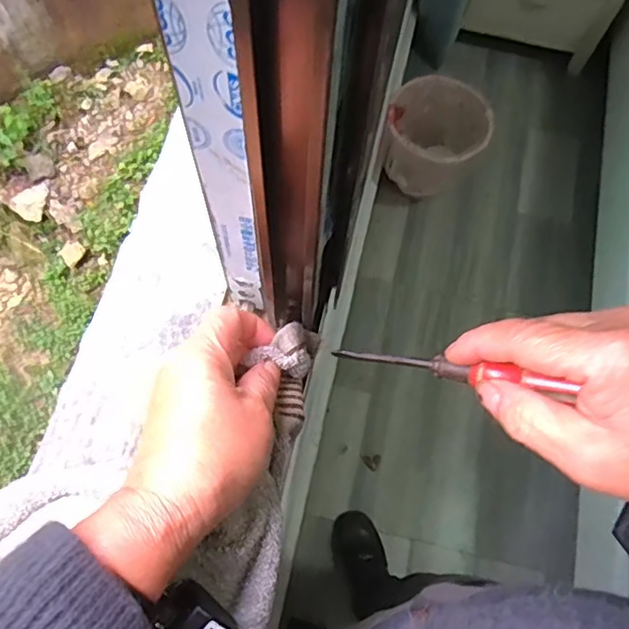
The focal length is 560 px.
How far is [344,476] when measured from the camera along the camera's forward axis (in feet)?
4.09

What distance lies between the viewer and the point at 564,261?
4.646ft

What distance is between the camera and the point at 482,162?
1505mm

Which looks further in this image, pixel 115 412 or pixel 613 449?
pixel 115 412

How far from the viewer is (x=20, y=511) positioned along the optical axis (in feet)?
1.02

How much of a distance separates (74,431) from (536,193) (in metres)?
1.42

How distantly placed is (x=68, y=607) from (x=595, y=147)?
1.62 meters

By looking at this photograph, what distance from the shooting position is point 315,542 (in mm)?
1195

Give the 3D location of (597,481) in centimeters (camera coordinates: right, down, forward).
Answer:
(11.2, 6.6, 22.3)

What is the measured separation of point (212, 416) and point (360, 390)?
1.06 m

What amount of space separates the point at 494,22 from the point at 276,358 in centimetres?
158.6

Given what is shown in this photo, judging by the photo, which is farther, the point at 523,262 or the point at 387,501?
the point at 523,262

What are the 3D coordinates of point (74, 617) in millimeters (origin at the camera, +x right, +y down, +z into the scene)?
(-84, 106, 198)

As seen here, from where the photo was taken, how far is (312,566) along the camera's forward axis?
117.3 cm

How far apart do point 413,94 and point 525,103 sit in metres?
0.38

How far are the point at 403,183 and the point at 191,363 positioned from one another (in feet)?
3.92

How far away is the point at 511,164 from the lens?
1.52m

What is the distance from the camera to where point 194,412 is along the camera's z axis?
0.26m

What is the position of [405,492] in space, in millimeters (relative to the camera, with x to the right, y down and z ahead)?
(198, 389, 1234)

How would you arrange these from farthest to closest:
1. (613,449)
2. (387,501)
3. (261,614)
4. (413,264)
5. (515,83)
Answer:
(515,83)
(413,264)
(387,501)
(261,614)
(613,449)

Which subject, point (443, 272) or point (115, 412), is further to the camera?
point (443, 272)

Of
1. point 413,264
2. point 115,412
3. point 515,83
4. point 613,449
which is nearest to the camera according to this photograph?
point 613,449

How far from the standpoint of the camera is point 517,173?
152.0cm
